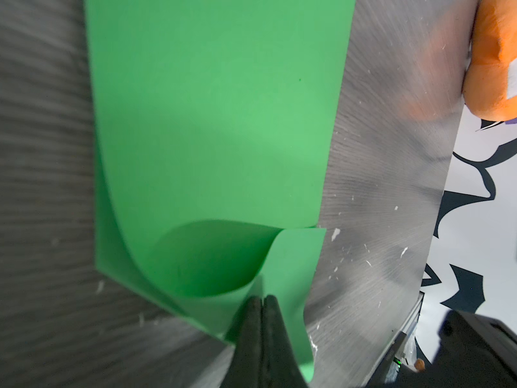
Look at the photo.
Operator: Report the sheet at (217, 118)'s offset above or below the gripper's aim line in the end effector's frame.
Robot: It's 7.5 centimeters up in the gripper's frame.
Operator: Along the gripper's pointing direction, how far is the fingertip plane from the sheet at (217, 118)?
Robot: Looks like 0.7 centimeters.
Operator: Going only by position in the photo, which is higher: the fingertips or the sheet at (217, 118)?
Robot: In the photo, the sheet at (217, 118) appears higher than the fingertips.
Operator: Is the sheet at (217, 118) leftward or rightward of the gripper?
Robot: Left, I think.
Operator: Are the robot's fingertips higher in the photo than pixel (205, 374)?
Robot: Yes.
